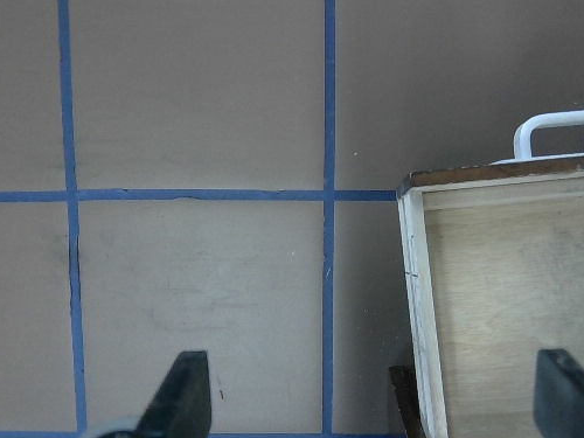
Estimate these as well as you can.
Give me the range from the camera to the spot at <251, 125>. 0.505 m
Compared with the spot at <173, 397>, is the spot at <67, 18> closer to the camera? no
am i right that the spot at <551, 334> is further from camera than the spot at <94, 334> no
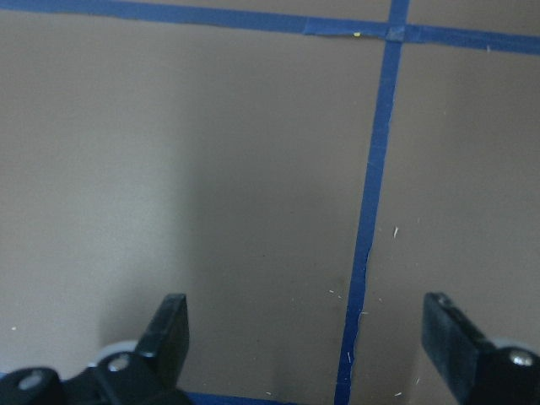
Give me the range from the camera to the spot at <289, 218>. 0.236 m
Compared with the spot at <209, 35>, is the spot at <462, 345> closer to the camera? yes
